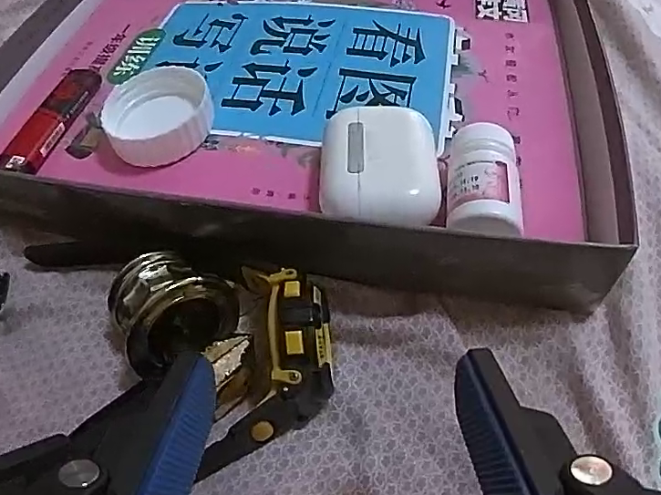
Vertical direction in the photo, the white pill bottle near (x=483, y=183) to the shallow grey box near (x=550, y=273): down.
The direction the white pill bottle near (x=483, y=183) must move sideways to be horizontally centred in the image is left.
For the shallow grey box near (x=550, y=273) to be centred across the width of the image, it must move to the left.
